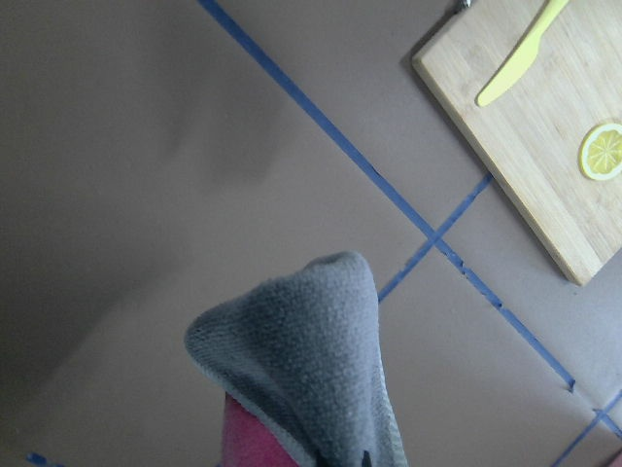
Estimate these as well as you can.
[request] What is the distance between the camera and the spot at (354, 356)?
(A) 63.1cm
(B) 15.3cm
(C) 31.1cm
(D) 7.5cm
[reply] B
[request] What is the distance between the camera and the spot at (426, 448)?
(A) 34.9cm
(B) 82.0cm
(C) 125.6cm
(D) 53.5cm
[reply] D
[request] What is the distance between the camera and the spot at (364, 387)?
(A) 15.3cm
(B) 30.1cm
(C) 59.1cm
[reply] A
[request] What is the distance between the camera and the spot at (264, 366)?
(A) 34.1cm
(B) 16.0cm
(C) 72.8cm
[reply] B
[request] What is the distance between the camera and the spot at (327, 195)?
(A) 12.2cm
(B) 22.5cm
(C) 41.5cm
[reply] C
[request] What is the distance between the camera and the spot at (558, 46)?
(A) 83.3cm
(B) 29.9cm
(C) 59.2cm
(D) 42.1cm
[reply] D
